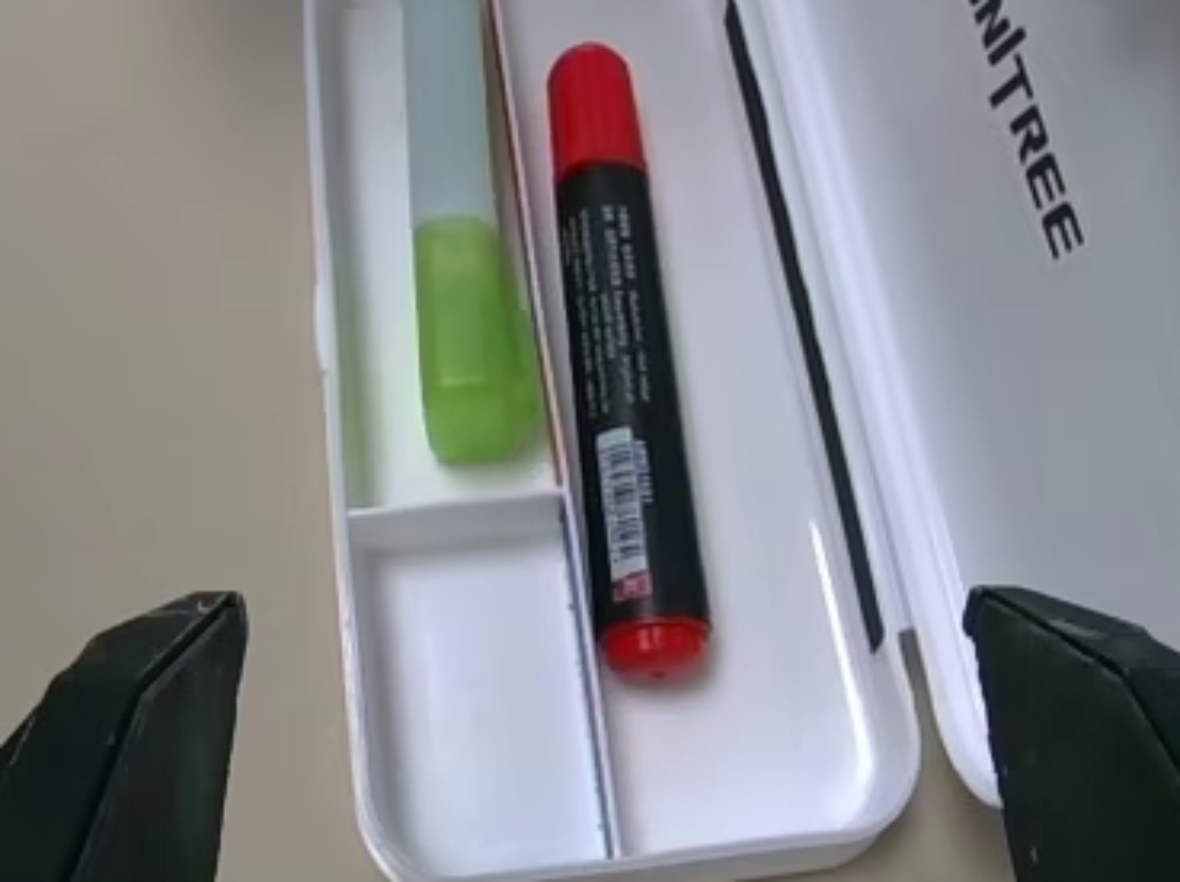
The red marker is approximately 1.6 cm in width.
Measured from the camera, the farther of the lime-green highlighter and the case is the lime-green highlighter.
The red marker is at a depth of 19.7 cm.
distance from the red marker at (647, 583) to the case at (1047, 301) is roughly 7.0 cm
